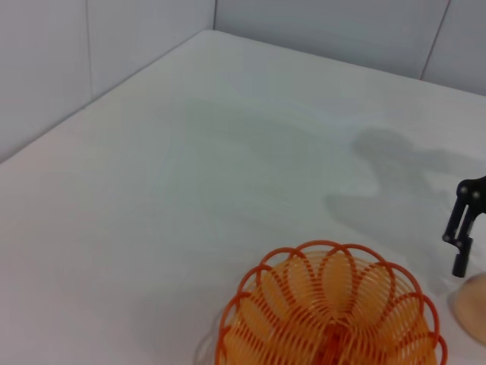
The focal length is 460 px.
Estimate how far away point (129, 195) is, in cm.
44.1
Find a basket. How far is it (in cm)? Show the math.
Location: (331, 315)
Endpoints: (228, 302), (432, 302)
Apparent size = 432 − 228 = 204 px
True size ≈ 14.2 cm
Distance from the camera = focal length × true size / apparent size = 460 × 14.2 / 204 = 32.0 cm
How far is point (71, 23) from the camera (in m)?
0.480
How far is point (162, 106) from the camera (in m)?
0.587
